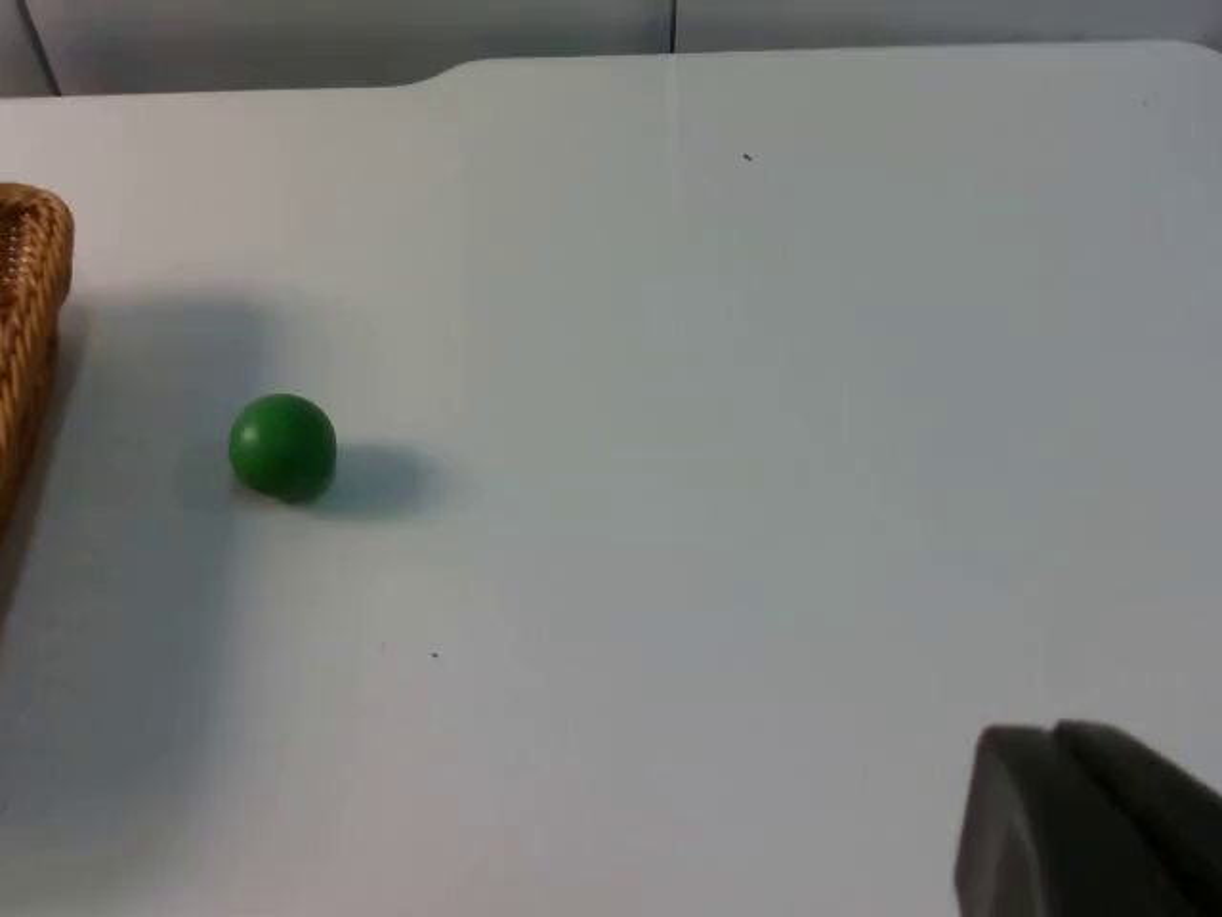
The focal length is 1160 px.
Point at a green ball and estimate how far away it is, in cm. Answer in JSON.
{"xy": [283, 449], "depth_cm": 46.2}
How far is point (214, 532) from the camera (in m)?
0.482
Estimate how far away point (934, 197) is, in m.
0.641
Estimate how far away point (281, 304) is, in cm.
58.0
